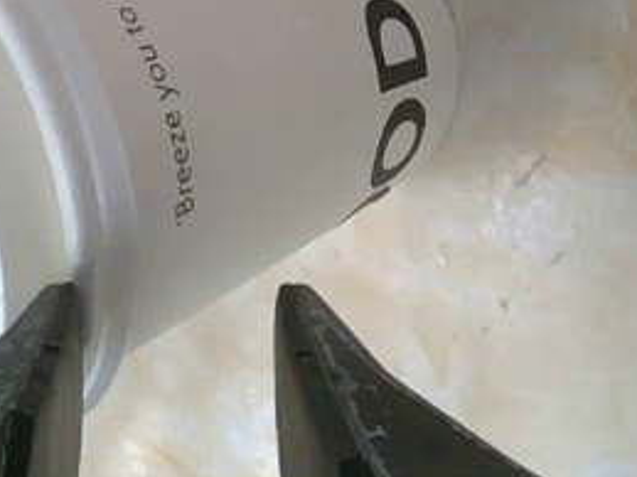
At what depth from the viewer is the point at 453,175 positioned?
0.777ft

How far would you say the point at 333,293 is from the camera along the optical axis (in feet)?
0.90

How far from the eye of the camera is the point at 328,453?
92 mm

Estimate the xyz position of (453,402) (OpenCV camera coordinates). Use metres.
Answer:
(0.031, 0.038, 0.257)

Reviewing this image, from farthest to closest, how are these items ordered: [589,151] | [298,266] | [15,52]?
[298,266] → [589,151] → [15,52]

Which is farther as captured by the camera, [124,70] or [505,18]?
[505,18]

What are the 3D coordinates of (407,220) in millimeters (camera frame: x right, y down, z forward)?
(20, -5, 249)

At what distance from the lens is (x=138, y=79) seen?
148 millimetres

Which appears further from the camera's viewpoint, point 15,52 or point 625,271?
point 625,271

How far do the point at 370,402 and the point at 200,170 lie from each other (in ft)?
0.21

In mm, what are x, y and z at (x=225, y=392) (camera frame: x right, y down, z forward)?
(-28, 45, 315)

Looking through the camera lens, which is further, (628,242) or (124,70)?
(628,242)

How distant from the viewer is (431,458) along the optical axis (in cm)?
9.0

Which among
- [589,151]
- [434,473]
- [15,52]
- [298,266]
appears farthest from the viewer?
[298,266]

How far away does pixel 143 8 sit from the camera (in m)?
0.15

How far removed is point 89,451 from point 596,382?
0.684ft

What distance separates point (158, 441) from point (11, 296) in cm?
21.5

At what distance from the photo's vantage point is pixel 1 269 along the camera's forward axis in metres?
0.14

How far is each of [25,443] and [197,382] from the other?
23.4cm

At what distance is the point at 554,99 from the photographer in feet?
0.70

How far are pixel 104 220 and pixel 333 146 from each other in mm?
56

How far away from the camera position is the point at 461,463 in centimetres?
8.9

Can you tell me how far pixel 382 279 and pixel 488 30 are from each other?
0.226ft
